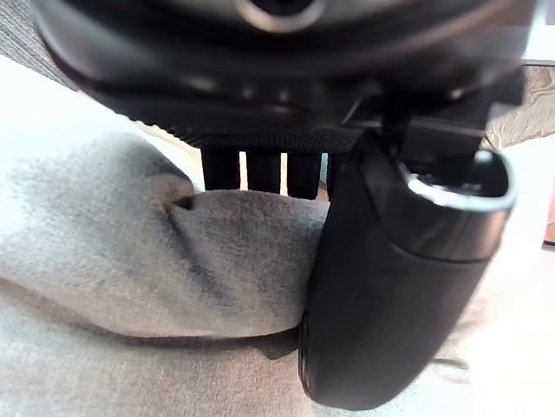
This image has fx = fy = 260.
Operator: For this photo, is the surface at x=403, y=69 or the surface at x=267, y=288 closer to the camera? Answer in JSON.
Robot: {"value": "surface at x=403, y=69"}
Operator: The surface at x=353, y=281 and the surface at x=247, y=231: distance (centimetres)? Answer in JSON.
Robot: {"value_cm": 2.9}
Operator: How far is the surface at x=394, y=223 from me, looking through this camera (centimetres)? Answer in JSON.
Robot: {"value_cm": 4.7}
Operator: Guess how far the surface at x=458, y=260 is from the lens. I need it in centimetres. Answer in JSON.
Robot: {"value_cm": 4.6}
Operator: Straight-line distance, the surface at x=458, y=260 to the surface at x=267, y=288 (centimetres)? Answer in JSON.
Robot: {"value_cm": 4.3}
